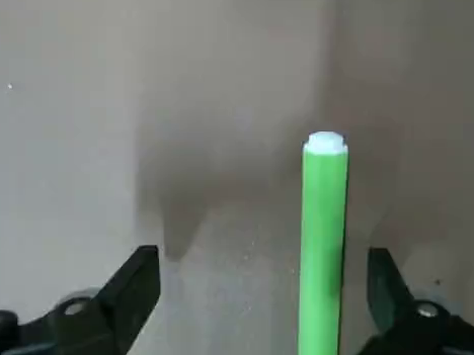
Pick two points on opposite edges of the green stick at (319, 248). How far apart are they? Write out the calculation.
Real span ≈ 1.6 cm
Edge pixels: (301, 248), (344, 249)
Apparent span = √((344 − 301)² + (249 − 248)²) = 43 px
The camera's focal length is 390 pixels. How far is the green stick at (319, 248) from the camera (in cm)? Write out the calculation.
Depth = focal length × real span ÷ apparent span = 390 × 1.6 ÷ 43 = 14.5 cm
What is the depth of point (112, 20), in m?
0.14
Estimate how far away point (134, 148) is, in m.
0.15
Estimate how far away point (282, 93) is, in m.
0.14
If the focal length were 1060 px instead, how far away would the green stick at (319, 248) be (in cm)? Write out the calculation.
Depth = focal length × real span ÷ apparent span = 1060 × 1.6 ÷ 43 = 39.4 cm
